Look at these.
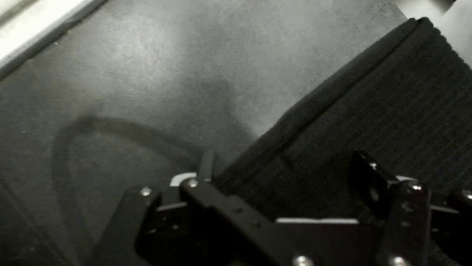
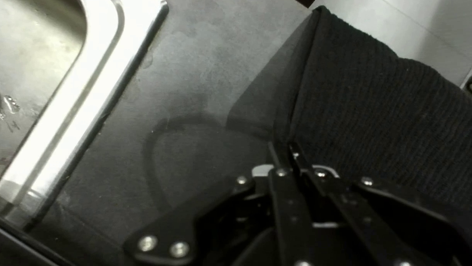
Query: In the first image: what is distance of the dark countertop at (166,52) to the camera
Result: around 16.8 cm
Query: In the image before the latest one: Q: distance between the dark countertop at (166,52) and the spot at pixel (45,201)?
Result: around 11.1 cm
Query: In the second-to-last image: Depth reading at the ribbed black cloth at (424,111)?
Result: around 17.4 cm
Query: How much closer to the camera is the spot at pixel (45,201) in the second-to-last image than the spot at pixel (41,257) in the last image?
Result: 3.7 cm
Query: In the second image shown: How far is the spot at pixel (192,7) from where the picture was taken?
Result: around 24.2 cm
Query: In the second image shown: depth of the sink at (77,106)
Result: around 23.6 cm
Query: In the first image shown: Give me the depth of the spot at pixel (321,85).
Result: around 17.5 cm
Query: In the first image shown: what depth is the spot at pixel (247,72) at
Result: around 17.2 cm
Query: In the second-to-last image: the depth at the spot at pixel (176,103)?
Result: around 16.6 cm
